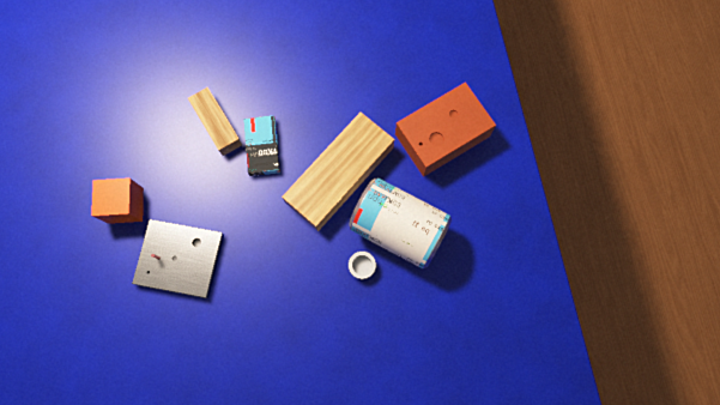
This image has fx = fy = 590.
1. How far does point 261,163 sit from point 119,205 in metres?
0.184m
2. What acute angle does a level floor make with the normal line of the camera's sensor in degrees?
76 deg
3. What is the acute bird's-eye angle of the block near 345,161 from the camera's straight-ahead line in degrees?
45 deg
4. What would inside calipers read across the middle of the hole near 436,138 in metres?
0.019m
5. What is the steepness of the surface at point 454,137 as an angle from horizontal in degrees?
0 deg
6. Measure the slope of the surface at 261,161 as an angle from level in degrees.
0 deg
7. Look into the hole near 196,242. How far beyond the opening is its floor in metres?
0.010m
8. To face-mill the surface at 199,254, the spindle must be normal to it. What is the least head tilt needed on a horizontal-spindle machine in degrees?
90 deg
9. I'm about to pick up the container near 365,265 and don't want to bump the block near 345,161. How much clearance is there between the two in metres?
0.057m
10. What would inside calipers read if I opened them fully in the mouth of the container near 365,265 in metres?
0.025m
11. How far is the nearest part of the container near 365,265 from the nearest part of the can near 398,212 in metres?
0.017m
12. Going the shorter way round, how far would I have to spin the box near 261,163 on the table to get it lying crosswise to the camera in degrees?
84 deg
